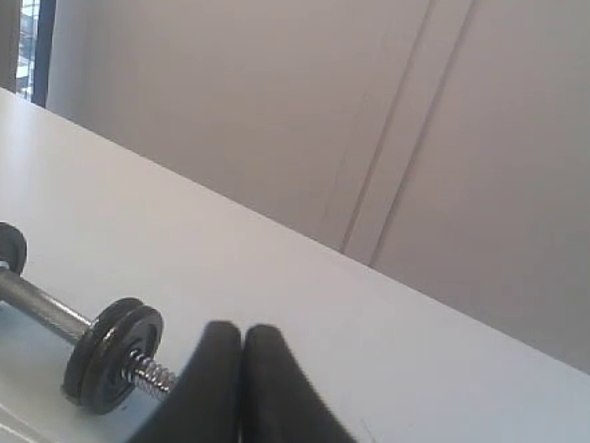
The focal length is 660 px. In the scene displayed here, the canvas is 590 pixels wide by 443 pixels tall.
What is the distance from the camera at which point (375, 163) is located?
1361 millimetres

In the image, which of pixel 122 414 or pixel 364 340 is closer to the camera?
pixel 122 414

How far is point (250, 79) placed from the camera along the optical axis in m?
1.384

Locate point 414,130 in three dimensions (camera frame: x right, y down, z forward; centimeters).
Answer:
(23.1, -17.8, 130.1)

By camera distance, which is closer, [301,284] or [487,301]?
[301,284]

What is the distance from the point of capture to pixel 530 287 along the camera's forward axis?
133.2 cm

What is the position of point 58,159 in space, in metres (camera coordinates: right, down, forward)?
(-0.328, -0.085, 0.892)

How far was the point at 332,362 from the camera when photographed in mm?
669

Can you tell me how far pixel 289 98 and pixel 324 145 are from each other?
4.79 inches

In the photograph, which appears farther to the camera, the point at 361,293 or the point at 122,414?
the point at 361,293

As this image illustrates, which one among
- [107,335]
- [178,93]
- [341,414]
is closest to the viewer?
[107,335]

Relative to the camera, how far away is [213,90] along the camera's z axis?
1.430 meters

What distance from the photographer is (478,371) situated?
0.709m

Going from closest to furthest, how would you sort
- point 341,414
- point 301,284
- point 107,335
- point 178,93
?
point 107,335
point 341,414
point 301,284
point 178,93

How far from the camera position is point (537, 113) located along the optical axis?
47.22 inches

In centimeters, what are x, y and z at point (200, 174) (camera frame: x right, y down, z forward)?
(-22.4, -11.1, 154.3)

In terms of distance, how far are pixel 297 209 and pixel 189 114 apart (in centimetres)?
32.9

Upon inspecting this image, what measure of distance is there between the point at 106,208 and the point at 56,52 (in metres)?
0.934

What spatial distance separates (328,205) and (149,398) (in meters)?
0.907

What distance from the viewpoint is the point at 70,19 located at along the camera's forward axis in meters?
1.517

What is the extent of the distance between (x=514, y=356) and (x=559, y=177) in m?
0.583

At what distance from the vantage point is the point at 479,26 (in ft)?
3.866

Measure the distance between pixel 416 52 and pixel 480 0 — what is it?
0.458 feet
